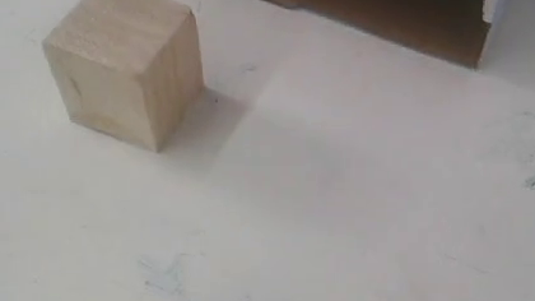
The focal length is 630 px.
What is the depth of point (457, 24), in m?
0.441
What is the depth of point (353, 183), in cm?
37.2
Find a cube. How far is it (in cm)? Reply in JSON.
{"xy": [125, 63], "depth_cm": 34.8}
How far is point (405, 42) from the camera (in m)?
0.438
